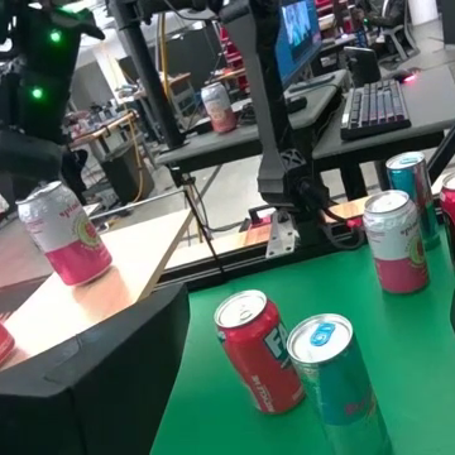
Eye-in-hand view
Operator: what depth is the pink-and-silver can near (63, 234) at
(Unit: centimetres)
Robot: ~48.2 centimetres.
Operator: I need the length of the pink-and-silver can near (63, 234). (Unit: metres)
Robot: ~0.125 metres.
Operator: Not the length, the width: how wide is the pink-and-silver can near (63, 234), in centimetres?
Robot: ~6.3 centimetres.
